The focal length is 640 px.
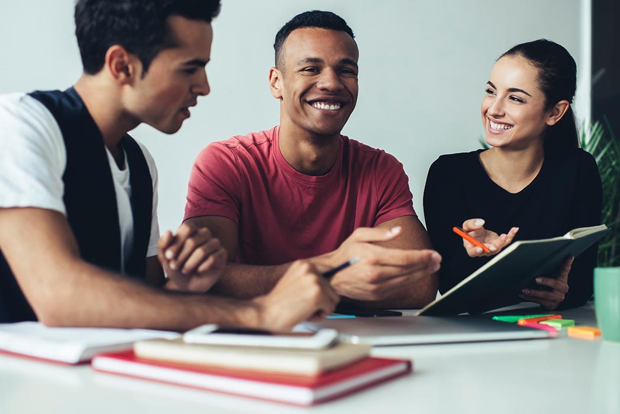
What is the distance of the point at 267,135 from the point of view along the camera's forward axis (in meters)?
2.06

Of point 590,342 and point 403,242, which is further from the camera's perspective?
point 403,242

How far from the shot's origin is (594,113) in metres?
4.44

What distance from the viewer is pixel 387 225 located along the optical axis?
1934 mm

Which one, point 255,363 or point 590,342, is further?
point 590,342

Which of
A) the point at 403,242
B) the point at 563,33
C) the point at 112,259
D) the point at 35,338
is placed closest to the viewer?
the point at 35,338

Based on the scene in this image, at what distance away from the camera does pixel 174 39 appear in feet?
4.40

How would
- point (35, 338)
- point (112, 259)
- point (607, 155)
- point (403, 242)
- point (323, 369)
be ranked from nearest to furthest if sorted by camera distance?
point (323, 369) → point (35, 338) → point (112, 259) → point (403, 242) → point (607, 155)

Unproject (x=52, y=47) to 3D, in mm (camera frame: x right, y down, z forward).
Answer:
(-1330, -825, 3270)

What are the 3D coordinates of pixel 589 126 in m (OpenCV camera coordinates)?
(1.78, -0.51, 4.07)

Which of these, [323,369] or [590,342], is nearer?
[323,369]

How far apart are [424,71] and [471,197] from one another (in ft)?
7.20

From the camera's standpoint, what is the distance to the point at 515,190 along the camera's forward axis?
210cm

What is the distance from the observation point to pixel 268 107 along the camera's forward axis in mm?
3686

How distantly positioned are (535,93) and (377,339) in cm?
143

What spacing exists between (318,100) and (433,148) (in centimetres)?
225

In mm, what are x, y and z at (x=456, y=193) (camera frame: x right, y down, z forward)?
(469, -45, 2048)

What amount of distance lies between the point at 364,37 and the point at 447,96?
671 millimetres

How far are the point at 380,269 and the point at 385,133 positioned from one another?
292 cm

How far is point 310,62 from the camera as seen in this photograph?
6.55 ft

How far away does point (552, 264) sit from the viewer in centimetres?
142

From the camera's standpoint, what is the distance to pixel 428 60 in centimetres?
410

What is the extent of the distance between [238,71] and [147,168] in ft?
7.39
